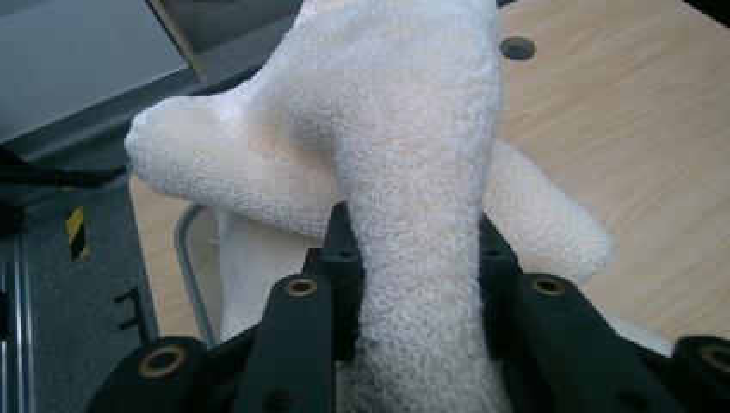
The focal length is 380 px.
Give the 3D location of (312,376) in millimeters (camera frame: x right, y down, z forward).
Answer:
(-7, 24, 53)

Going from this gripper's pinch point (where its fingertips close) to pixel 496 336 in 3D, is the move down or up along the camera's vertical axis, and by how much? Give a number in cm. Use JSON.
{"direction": "down", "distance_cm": 2.0}

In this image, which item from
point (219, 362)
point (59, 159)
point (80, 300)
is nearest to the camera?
point (219, 362)

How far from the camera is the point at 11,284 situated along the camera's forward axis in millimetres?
1094

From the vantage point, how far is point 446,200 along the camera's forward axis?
0.09m

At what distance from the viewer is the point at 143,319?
3.357 ft

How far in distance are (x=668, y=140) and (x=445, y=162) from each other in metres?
0.48

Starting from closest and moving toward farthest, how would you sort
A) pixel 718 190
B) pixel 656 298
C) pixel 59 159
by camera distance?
pixel 656 298 → pixel 718 190 → pixel 59 159

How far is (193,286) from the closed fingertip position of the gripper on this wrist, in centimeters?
25.0

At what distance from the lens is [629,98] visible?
45.9 cm

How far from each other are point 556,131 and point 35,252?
4.819 feet

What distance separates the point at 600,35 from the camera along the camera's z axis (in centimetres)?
51.4

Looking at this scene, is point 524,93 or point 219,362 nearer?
point 219,362

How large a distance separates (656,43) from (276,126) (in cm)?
58.6

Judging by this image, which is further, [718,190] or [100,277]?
[100,277]

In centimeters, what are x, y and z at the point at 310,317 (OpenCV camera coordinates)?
(-0.9, 1.9, 6.5)

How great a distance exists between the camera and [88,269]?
1111 mm

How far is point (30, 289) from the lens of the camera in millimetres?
1100

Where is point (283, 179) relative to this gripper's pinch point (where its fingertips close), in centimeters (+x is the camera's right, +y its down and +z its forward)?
(-3.8, -1.7, 1.8)

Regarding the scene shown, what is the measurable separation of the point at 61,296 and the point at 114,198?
0.33 metres

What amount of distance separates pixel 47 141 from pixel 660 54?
1742 mm

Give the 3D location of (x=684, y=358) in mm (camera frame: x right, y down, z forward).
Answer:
(51, 24, 59)

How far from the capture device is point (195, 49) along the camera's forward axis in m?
1.51

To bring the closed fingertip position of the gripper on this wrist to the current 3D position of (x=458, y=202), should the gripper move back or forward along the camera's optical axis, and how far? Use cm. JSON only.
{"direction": "back", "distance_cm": 2.8}

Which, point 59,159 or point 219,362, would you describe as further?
point 59,159

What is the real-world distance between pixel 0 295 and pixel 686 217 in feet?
5.09

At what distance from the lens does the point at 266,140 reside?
0.14 metres
